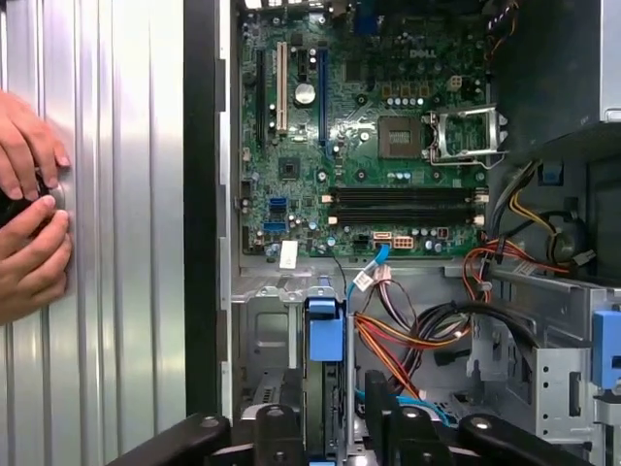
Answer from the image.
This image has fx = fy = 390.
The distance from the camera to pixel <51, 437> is 40.9 centimetres.
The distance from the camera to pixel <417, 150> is 37.9 centimetres.
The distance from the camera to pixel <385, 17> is 32.9 centimetres.
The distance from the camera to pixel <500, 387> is 35.5 centimetres.
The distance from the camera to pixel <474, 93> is 37.7 centimetres.
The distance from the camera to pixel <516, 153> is 34.0 centimetres.
